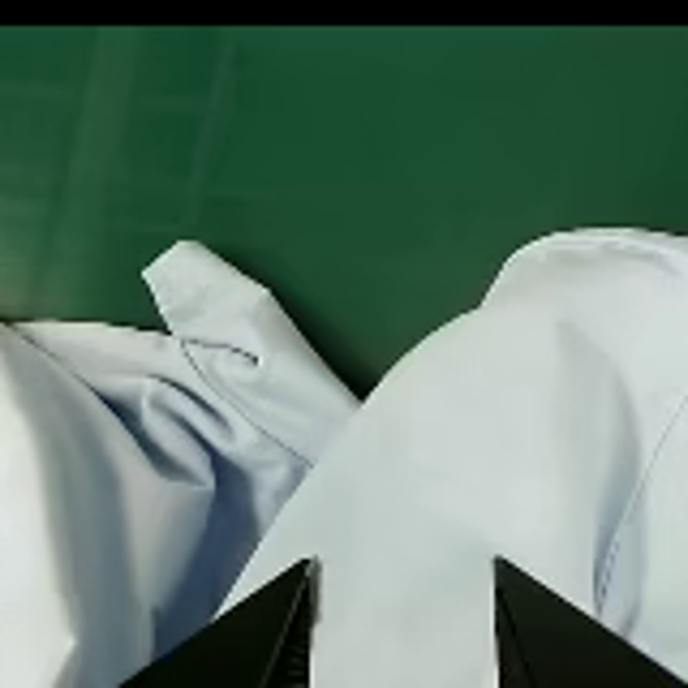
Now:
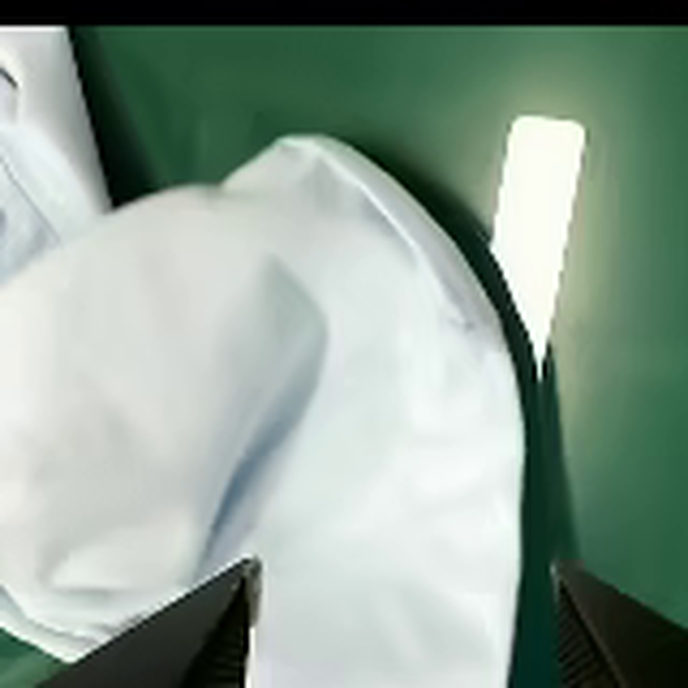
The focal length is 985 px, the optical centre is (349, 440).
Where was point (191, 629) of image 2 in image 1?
on the gripper
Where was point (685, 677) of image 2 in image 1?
on the gripper
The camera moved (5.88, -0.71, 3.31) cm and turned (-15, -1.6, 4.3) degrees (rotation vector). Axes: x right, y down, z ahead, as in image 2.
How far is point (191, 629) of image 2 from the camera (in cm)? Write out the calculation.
Match in image 1: it moves with the camera, so can't triangulate
Estimated depth: about 13.5 cm
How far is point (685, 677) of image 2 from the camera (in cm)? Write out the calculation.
Match in image 1: it moves with the camera, so can't triangulate
Estimated depth: about 12.4 cm
